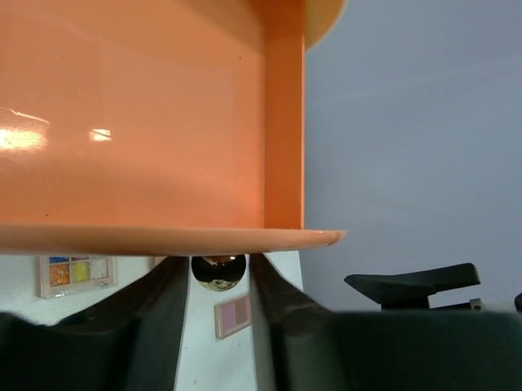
From the end effector fingertips to the small brass knob seen at (219, 272) it is 0.3 inches.
